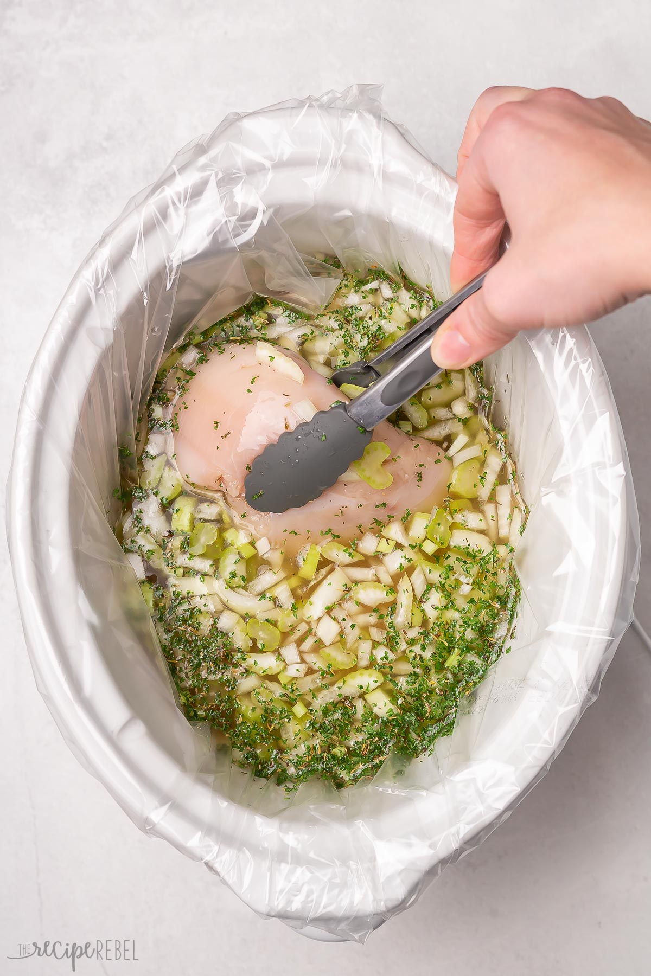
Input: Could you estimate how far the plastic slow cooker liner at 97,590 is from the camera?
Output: 35.8 centimeters
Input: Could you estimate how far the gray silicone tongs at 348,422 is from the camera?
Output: 37.2 centimeters
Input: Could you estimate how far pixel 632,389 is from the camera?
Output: 47.1 centimeters
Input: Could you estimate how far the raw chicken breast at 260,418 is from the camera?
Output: 39.5 centimeters
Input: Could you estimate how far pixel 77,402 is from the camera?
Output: 35.4 centimeters
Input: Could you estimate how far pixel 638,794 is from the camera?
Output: 46.1 centimeters
